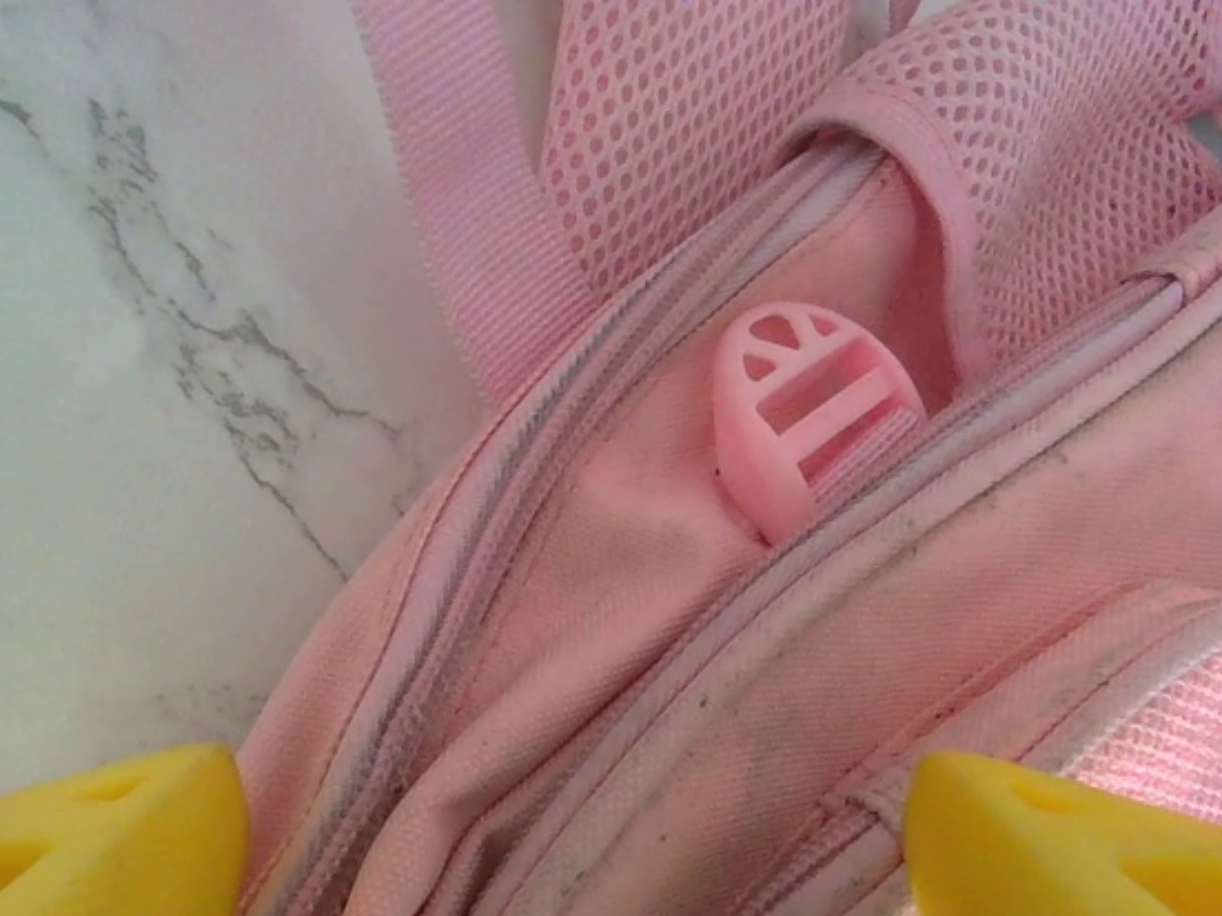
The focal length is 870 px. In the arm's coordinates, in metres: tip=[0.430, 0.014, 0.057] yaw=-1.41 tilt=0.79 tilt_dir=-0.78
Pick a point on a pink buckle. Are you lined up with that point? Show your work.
Pink buckle: pixel (810, 411)
Where the gripper would land, going straight down: (573, 798)
Gap right in the picture ≈ 0.037 m
Gap up in the picture ≈ 0.044 m
Picture right, in the arm's axes = (cos(yaw), sin(yaw)) = (cos(-1.41), sin(-1.41)) = (0.160, -0.987)
Picture up, in the arm's axes = (-sin(yaw), cos(yaw)) = (0.987, 0.160)
Move = gap right · picture right + gap up · picture up = 0.037 · (0.160, -0.987) + 0.044 · (0.987, 0.160) = (0.049, -0.029) m
Target = tip + move = (0.430, 0.014) + (0.049, -0.029) = (0.479, -0.015) m
Length of the move = √(0.049² + (-0.029)²) = 0.057 m
Lined up (within 0.02 m)? 0.057 ≥ 0.02, so no
